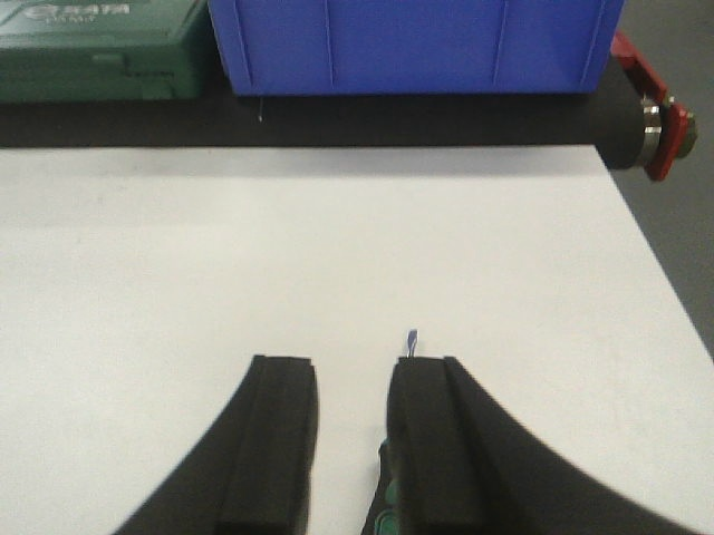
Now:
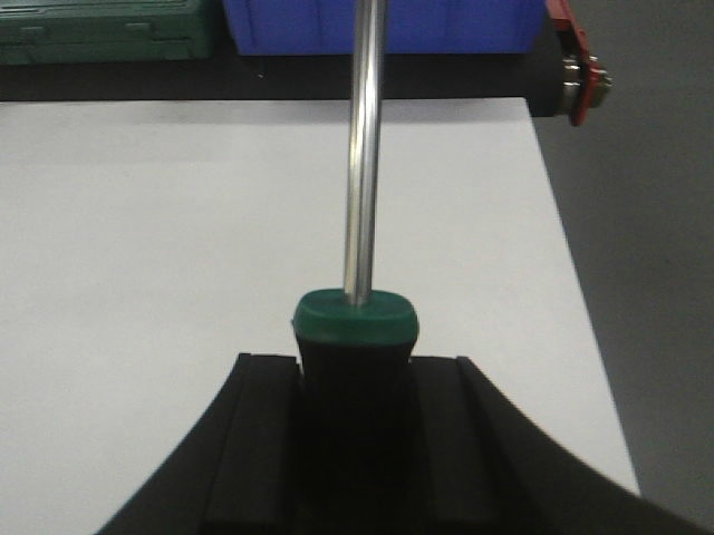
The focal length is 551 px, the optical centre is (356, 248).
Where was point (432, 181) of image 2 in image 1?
[489, 253]
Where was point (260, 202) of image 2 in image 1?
[256, 281]
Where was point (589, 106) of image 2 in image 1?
[675, 156]
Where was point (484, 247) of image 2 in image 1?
[579, 352]
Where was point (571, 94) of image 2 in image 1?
[651, 142]
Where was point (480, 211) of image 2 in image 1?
[562, 296]
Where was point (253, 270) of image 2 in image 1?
hidden
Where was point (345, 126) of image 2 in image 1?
[368, 180]
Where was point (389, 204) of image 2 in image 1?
[435, 285]
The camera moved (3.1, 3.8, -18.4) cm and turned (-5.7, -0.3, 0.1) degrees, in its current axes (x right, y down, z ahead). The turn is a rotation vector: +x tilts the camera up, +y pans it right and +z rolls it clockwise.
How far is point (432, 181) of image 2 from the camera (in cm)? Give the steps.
Same point in image 1: (489, 253)
Lens distortion: small
Without the rotation = (489, 253) rotated by (5.7, 0.3, -0.1) degrees = (493, 198)
Parallax in x = 493 - 432 = 61 px
Pixels from centre = 493 - 356 = 137 px
Depth = (focal length * move right - pixels from centre * move ahead) / parallax = (551 * 3.1 - 137 * (-18.4)) / 61 = (1708.1 - (-2520.8)) / 61 = 4228.9 / 61 = 69.3 cm
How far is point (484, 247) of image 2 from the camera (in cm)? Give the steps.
Same point in image 1: (579, 352)
Lens distortion: small
Without the rotation = (579, 352) rotated by (5.7, 0.3, -0.1) degrees = (579, 296)
Parallax in x = 579 - 484 = 95 px
Pixels from centre = 579 - 356 = 223 px
Depth = (focal length * move right - pixels from centre * move ahead) / parallax = (551 * 3.1 - 223 * (-18.4)) / 95 = (1708.1 - (-4103.2)) / 95 = 5811.3 / 95 = 61.2 cm
